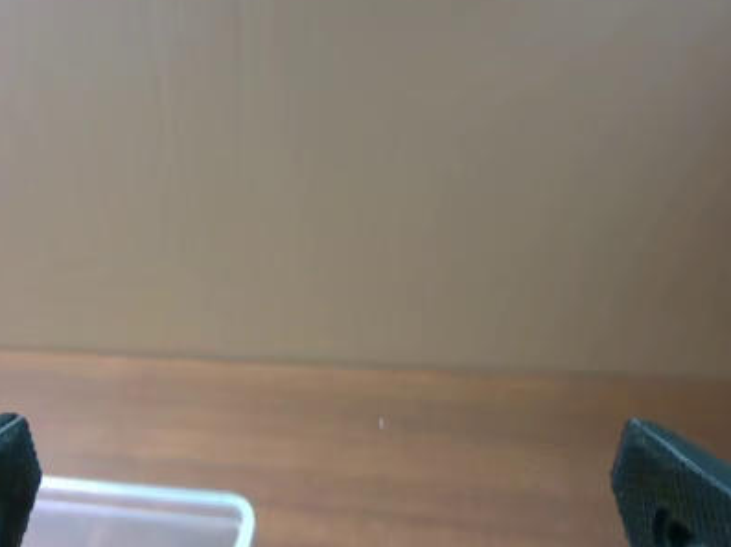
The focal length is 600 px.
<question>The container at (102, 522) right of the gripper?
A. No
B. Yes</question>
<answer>A</answer>
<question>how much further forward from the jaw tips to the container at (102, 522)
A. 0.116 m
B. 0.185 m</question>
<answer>B</answer>
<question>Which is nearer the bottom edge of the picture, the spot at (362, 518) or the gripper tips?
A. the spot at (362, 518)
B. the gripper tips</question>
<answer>A</answer>
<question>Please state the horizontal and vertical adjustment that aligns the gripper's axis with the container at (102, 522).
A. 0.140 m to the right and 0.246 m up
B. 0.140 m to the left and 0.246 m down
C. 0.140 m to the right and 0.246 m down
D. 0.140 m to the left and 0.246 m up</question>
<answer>B</answer>
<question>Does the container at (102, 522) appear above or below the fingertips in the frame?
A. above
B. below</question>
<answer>B</answer>
